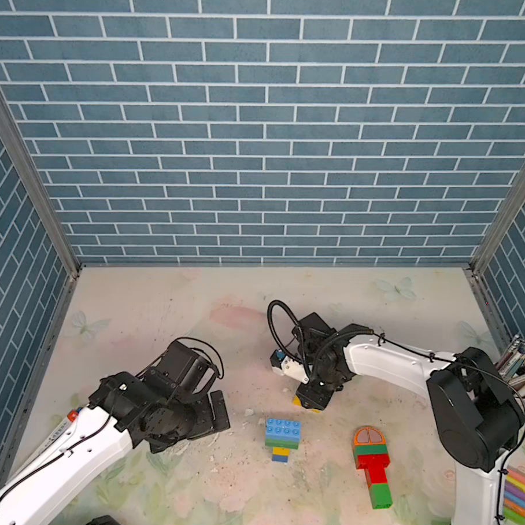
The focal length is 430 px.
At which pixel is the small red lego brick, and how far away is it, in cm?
(379, 473), 84.5 cm
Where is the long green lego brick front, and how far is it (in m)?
(359, 451), 0.894 m
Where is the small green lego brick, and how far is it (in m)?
(381, 494), 0.821 m
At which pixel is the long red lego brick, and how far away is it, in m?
(365, 461), 0.860 m
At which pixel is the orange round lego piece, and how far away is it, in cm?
(365, 435), 88.6 cm
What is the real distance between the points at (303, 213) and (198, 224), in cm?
28.9
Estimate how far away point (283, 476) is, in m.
0.861
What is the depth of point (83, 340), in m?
1.075
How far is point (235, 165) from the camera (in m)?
1.022
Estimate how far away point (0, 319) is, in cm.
92.8
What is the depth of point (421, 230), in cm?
118.3
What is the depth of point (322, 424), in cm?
93.5
